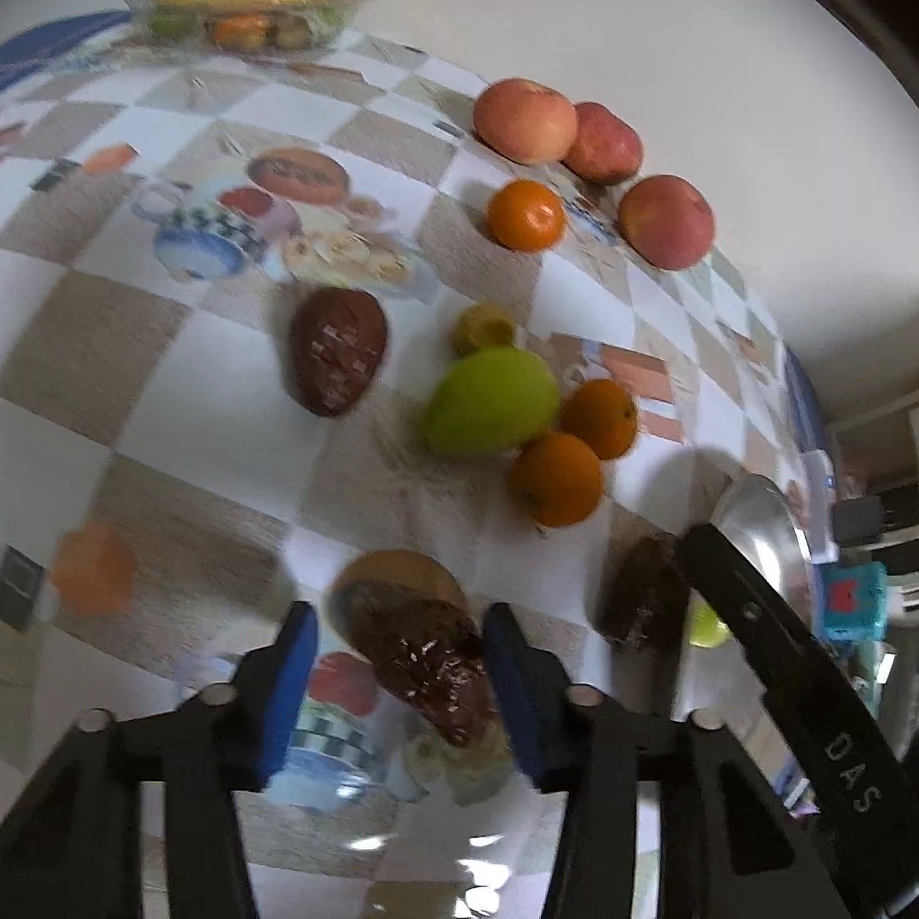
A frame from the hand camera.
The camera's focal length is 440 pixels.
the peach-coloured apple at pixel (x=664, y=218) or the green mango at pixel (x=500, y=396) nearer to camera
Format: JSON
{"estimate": "green mango"}
